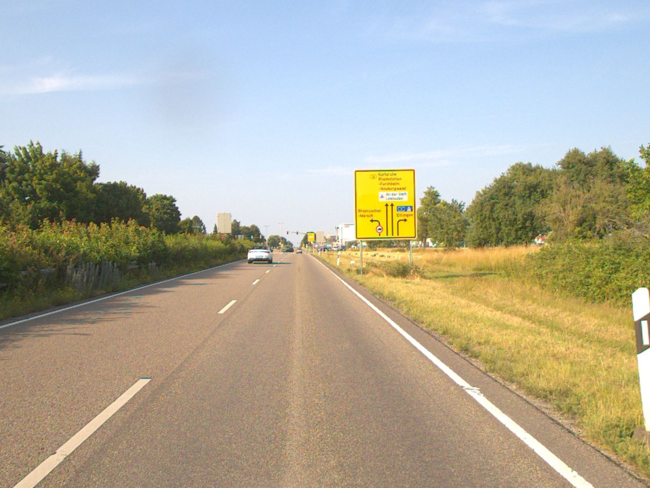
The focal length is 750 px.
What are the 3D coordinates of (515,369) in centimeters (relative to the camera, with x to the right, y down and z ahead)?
(240, 151, 956)

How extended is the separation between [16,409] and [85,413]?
2.33 ft

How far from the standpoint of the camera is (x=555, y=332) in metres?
14.2

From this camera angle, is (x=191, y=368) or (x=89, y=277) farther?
(x=89, y=277)

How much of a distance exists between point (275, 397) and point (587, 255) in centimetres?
2067

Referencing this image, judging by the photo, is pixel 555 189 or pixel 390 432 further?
pixel 555 189

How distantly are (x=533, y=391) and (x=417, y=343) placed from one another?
3767mm

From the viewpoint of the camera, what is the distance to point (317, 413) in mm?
6854

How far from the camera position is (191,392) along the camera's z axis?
25.4 ft

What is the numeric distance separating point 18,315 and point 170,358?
698 cm

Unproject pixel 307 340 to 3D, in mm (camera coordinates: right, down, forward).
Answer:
(-277, 1455, 11876)

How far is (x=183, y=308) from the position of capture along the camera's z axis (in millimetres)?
17643

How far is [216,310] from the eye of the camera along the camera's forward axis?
16973 millimetres

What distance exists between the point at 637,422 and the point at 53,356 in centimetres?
737

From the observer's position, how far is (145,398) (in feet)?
24.4

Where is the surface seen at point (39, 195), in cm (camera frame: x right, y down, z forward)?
(-2820, -461, 7411)

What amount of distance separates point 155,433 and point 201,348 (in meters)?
4.97

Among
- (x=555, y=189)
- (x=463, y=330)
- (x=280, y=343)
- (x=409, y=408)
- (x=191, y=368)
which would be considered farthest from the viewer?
(x=555, y=189)

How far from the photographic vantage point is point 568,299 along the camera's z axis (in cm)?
1890

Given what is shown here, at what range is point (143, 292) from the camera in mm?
23342

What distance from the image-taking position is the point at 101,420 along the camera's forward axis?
21.2 feet

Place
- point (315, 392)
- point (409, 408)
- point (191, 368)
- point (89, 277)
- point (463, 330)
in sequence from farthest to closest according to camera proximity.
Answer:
point (89, 277) > point (463, 330) > point (191, 368) > point (315, 392) > point (409, 408)

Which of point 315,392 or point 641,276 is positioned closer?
point 315,392
